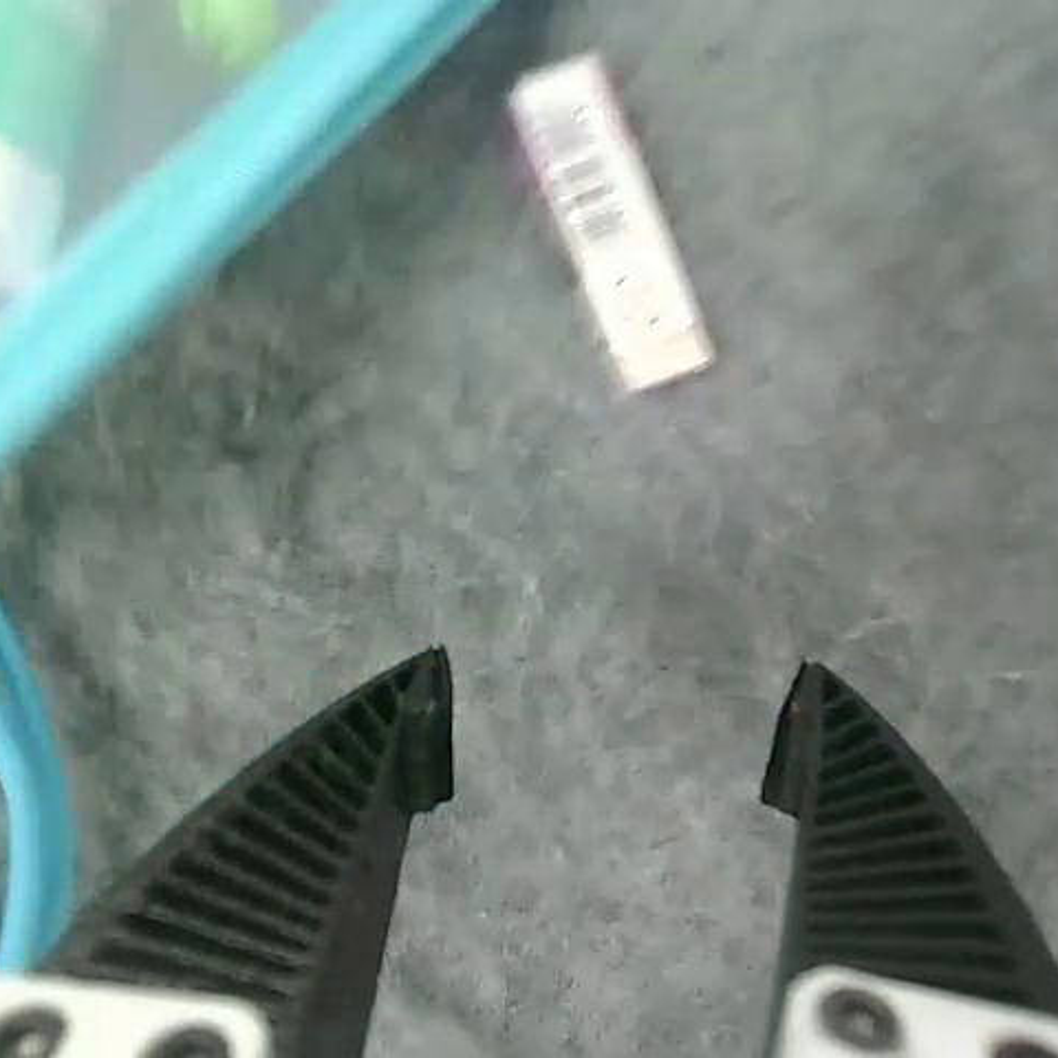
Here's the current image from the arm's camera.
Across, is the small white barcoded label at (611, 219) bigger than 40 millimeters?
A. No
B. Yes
A
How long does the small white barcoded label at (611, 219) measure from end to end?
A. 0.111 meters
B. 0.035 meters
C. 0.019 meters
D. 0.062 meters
D
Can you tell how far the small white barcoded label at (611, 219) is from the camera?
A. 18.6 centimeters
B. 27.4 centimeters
A
